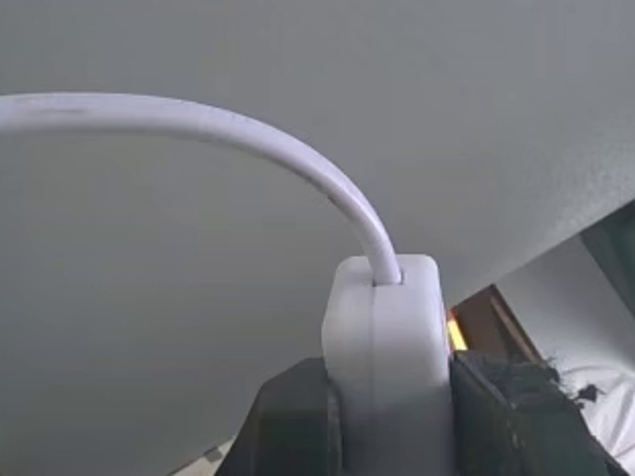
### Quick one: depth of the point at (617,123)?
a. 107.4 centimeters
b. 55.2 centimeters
a. 107.4 centimeters

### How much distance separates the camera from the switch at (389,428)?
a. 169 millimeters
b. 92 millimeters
b. 92 millimeters

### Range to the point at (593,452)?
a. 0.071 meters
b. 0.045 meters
a. 0.071 meters

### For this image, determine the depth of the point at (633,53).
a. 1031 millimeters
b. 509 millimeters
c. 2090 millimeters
a. 1031 millimeters

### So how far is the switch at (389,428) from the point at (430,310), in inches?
0.6 inches

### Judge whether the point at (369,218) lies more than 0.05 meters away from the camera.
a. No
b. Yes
b. Yes

